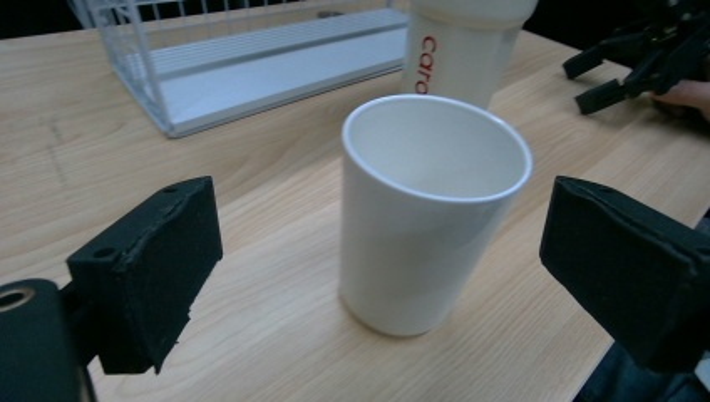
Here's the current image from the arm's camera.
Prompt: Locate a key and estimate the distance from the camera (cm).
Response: Not visible

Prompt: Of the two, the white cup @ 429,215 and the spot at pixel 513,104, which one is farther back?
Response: spot at pixel 513,104

